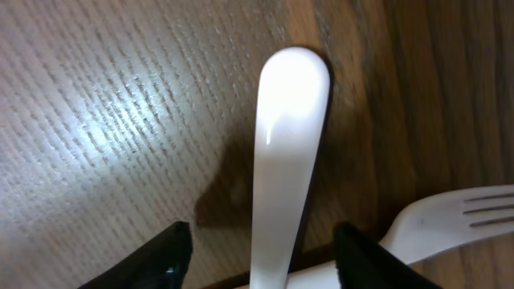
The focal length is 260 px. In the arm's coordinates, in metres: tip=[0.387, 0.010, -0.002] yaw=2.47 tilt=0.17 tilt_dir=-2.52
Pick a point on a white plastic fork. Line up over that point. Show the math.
White plastic fork: at (459, 217)
Where the gripper would land: (255, 224)
Error right in the image ≈ 0.082 m
Error up in the image ≈ 0.003 m
Image right, in the arm's axes = (cos(yaw), sin(yaw)) = (cos(2.47), sin(2.47)) = (-0.783, 0.622)
Image up, in the arm's axes = (-sin(yaw), cos(yaw)) = (-0.622, -0.783)
Move = error right * image right + error up * image up = 0.082 * (-0.783, 0.622) + 0.003 * (-0.622, -0.783) = (-0.066, 0.049) m
Goal = tip + move = (0.387, 0.010) + (-0.066, 0.049) = (0.321, 0.059) m
Length of the move = sqrt((-0.066)^2 + 0.049^2) = 0.082 m
Already lined up (within 0.02 m)? 0.082 >= 0.02, so no
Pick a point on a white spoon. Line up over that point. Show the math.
White spoon: at (295, 79)
Where the gripper would land: (255, 224)
Error right in the image ≈ 0.013 m
Error up in the image ≈ 0.056 m
Image right, in the arm's axes = (cos(yaw), sin(yaw)) = (cos(2.47), sin(2.47)) = (-0.783, 0.622)
Image up, in the arm's axes = (-sin(yaw), cos(yaw)) = (-0.622, -0.783)
Move = error right * image right + error up * image up = 0.013 * (-0.783, 0.622) + 0.056 * (-0.622, -0.783) = (-0.045, -0.036) m
Goal = tip + move = (0.387, 0.010) + (-0.045, -0.036) = (0.342, -0.026) m
Length of the move = sqrt((-0.045)^2 + (-0.036)^2) = 0.058 m
Already lined up (within 0.02 m)? 0.058 >= 0.02, so no
